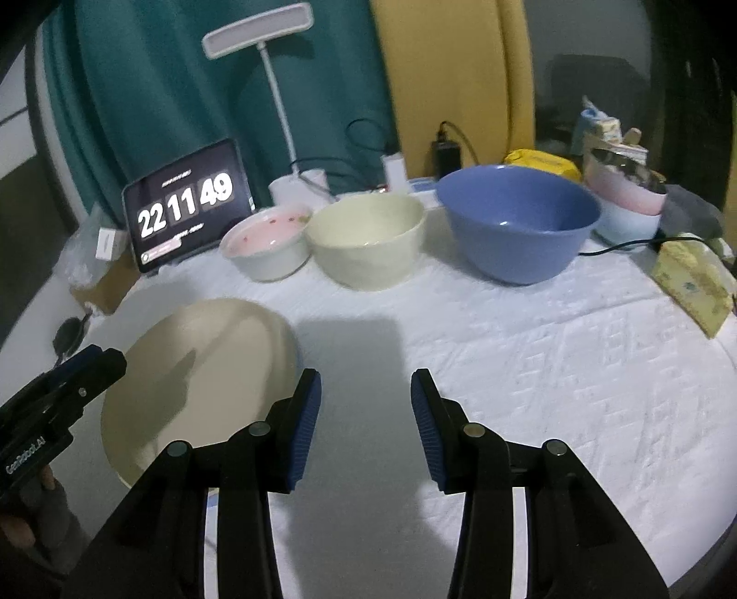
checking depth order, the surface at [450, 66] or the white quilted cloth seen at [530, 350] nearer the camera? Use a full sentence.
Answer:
Between the surface at [450, 66] and the white quilted cloth seen at [530, 350], the one that comes first in depth is the white quilted cloth seen at [530, 350].
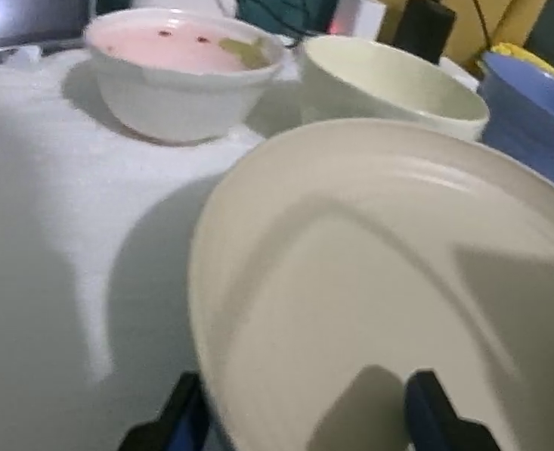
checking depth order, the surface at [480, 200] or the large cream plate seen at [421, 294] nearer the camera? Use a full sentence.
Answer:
Between the surface at [480, 200] and the large cream plate seen at [421, 294], the one that comes first in depth is the large cream plate seen at [421, 294].
